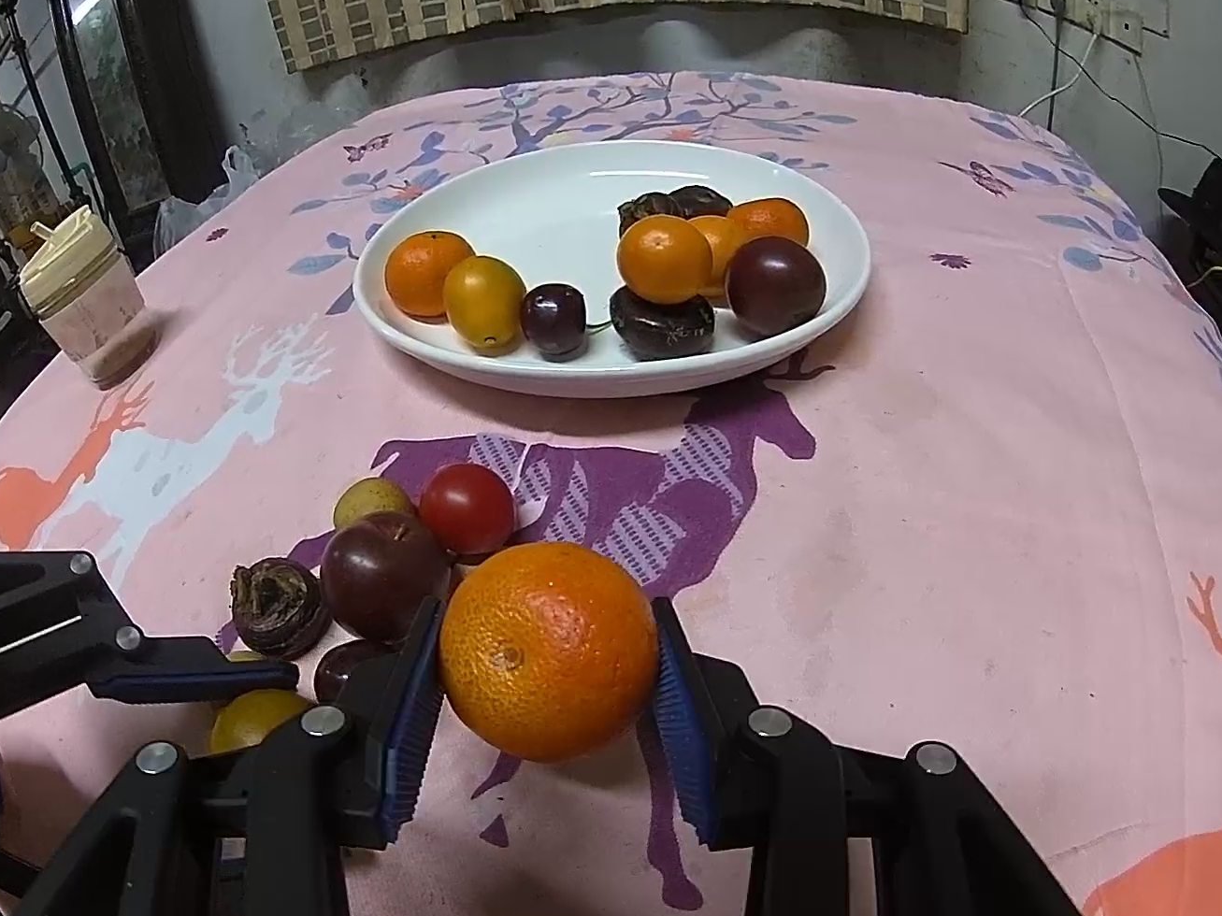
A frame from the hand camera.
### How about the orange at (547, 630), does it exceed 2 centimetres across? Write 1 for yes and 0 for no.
1

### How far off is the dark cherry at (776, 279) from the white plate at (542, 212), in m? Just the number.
0.19

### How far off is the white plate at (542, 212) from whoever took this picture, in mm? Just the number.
339

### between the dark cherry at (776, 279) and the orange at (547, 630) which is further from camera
dark cherry

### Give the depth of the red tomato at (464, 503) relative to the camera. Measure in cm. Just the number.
17

